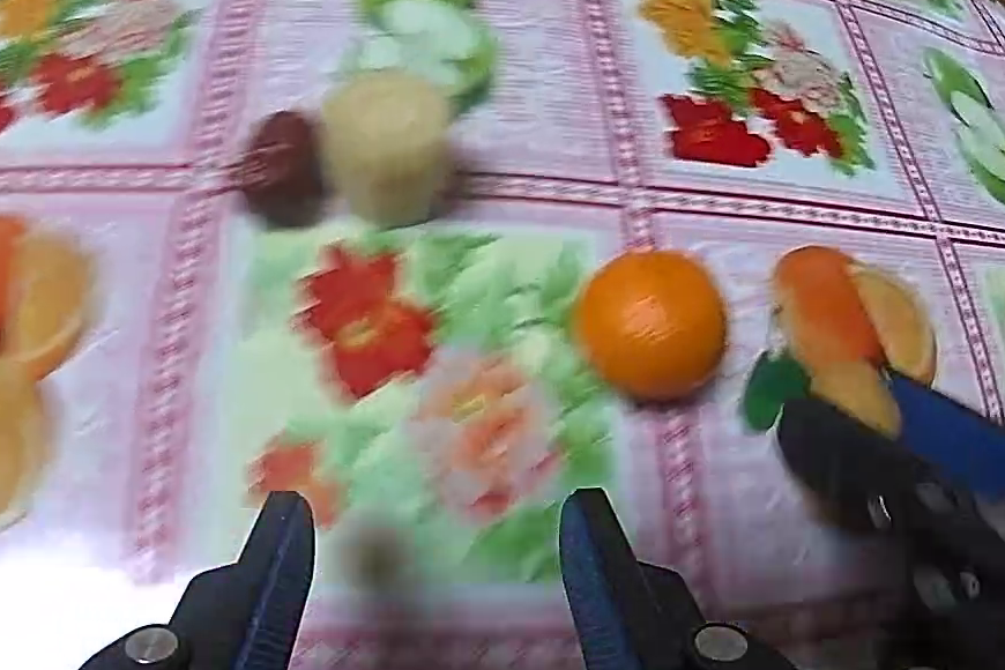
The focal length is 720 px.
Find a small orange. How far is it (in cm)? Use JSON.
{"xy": [653, 314], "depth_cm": 15.0}
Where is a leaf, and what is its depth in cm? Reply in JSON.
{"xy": [774, 377], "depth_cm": 17.9}
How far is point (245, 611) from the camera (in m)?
0.085
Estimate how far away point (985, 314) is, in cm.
19.7
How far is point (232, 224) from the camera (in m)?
0.184
